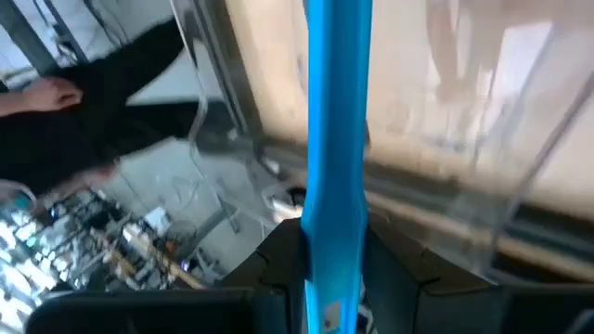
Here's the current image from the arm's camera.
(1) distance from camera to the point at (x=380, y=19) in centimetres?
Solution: 17.1 cm
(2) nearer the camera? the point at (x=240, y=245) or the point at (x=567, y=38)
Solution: The point at (x=567, y=38)
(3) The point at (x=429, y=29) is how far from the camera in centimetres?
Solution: 16.0 cm
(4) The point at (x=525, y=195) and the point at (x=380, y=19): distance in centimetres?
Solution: 13.9 cm
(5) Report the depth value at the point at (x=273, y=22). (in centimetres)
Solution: 21.7 cm
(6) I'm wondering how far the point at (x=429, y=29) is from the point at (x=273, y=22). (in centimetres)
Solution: 11.0 cm
